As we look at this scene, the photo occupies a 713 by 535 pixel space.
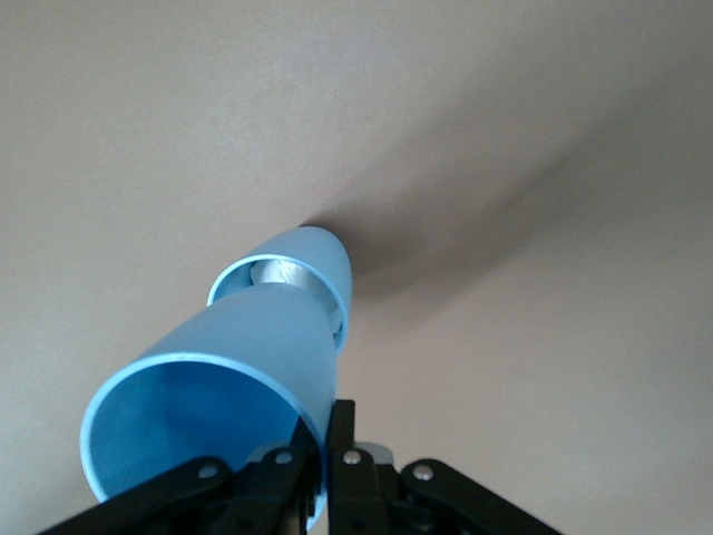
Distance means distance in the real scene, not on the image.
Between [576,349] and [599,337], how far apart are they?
2.0 cm

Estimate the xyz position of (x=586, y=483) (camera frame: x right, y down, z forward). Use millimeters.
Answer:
(206, 194, 388)

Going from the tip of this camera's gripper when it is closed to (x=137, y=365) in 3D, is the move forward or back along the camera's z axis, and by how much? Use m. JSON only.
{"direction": "back", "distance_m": 0.040}

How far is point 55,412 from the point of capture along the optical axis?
42.3cm

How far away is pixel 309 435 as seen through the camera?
5.20 inches

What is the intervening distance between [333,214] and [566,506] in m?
0.348

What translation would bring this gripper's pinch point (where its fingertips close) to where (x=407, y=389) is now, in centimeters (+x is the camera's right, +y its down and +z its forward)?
(5.2, 4.4, 20.7)

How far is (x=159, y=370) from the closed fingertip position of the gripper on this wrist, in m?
0.073

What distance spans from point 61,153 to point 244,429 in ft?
0.907

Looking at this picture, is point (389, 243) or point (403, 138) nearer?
point (403, 138)

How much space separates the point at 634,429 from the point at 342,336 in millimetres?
291

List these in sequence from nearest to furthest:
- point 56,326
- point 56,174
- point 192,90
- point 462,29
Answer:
1. point 462,29
2. point 192,90
3. point 56,174
4. point 56,326

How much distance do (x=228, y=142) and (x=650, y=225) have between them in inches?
12.09

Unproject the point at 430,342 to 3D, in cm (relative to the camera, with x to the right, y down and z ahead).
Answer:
(5.8, 6.0, 35.3)

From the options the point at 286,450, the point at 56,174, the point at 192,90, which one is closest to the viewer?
the point at 286,450

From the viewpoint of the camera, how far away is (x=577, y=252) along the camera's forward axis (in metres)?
0.315

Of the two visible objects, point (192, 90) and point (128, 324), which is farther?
point (128, 324)

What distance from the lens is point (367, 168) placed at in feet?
1.013

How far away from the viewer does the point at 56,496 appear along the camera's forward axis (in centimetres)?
46.6

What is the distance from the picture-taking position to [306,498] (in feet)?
0.411

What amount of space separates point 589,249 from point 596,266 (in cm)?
1.5

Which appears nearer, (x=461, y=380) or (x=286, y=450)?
(x=286, y=450)

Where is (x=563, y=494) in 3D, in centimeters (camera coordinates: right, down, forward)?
(18.9, 20.8, 39.5)

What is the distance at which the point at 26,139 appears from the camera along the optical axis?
327mm

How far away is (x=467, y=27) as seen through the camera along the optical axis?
0.889 ft

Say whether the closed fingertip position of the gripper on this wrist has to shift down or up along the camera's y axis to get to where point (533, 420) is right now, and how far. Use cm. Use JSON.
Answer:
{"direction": "down", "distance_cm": 7.1}

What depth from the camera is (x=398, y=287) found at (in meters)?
0.338
